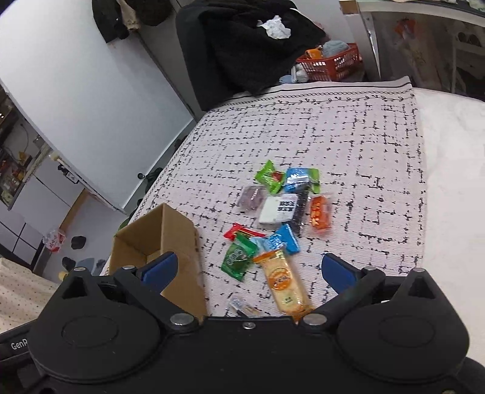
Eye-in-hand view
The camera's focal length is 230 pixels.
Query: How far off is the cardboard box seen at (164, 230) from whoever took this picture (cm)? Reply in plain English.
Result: It's roughly 32 centimetres from the lens.
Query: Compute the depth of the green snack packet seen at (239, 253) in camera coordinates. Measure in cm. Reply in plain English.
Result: 32 centimetres.
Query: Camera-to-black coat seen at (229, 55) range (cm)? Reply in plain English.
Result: Roughly 56 centimetres.
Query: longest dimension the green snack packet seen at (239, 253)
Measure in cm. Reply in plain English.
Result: Somewhere around 6 centimetres.
